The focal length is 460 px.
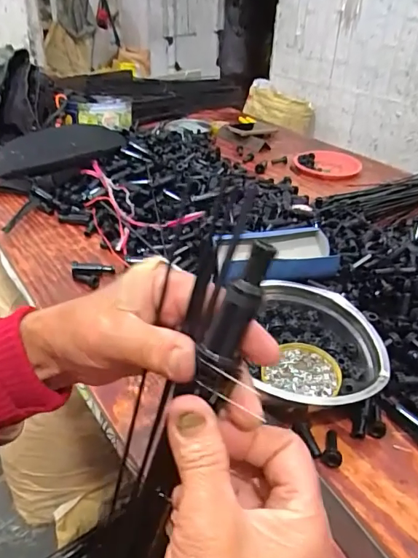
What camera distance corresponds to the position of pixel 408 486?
17.62 inches

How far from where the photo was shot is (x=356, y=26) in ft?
7.827

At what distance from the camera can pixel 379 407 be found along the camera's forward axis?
0.512 m

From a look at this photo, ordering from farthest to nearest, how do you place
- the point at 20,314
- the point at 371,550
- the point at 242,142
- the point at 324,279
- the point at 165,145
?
the point at 242,142
the point at 165,145
the point at 324,279
the point at 371,550
the point at 20,314

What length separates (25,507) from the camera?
118.3 centimetres

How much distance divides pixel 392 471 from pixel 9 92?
1260 millimetres

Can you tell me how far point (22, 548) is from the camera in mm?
1126

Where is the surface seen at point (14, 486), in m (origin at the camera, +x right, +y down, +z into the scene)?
(-0.496, 0.529, 1.169)

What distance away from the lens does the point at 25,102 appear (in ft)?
3.809

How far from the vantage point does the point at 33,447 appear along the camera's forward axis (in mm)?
1083

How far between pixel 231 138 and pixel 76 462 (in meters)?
0.962

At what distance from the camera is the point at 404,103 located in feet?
7.460

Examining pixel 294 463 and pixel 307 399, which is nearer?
pixel 294 463

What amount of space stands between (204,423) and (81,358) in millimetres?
80

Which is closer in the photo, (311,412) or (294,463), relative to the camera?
(294,463)

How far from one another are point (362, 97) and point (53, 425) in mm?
2253

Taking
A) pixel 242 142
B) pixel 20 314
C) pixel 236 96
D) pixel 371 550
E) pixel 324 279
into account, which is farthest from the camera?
pixel 236 96

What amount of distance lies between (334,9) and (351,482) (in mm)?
2694

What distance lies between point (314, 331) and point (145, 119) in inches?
44.69

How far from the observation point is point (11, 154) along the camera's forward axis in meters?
1.112

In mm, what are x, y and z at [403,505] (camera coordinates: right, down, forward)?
(178, 208, 431)

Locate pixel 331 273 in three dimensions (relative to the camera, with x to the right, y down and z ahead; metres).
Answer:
(0.174, -0.008, 0.654)
